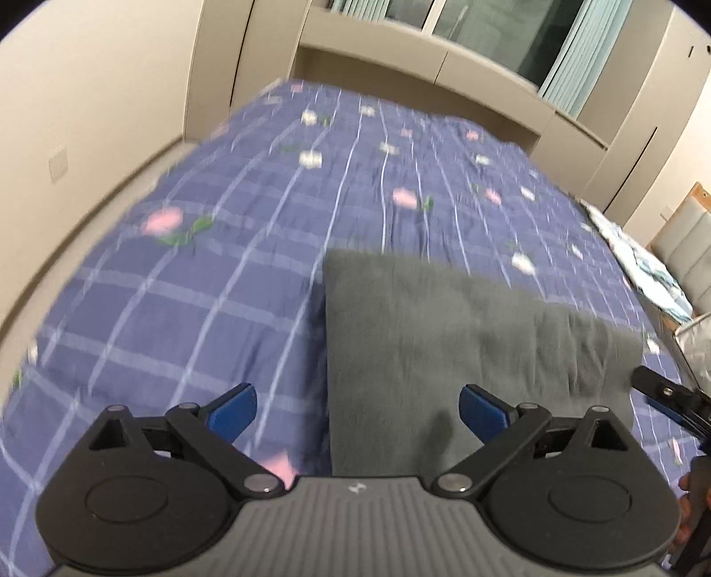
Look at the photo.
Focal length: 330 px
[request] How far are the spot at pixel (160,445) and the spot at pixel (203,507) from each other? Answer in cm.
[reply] About 4.9 cm.
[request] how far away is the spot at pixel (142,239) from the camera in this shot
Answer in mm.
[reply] About 274 mm.
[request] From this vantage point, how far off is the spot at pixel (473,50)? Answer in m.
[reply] About 1.694 m.
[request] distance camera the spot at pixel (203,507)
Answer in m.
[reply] About 0.047 m.
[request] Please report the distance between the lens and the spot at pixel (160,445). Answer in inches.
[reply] About 3.2 in.
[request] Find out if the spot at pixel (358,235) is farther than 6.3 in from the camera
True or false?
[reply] True.
